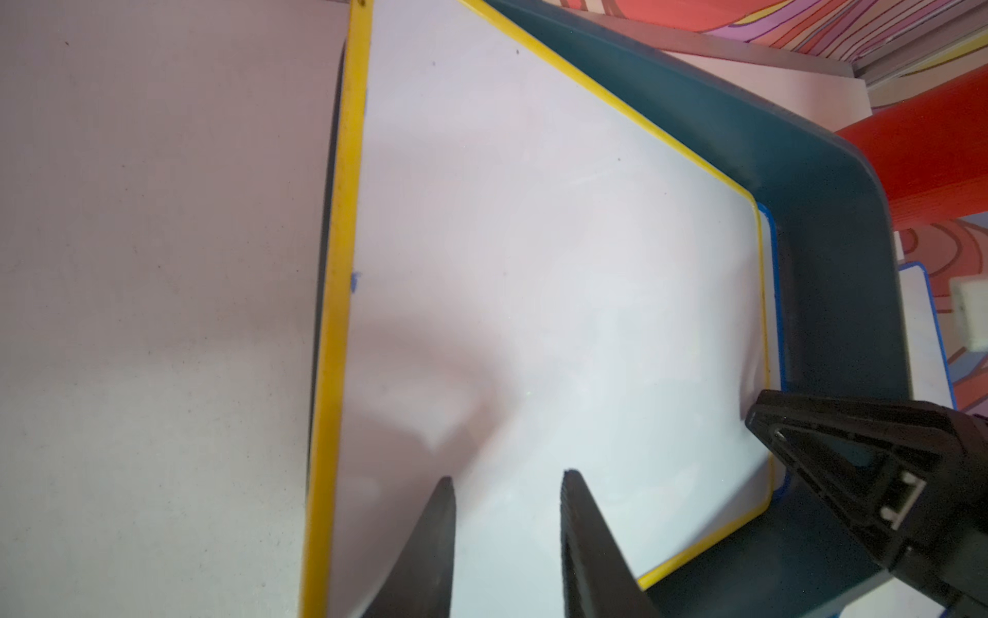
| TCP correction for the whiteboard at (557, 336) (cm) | right: 2, up: 2 |
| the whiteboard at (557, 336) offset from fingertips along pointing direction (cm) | 5 |
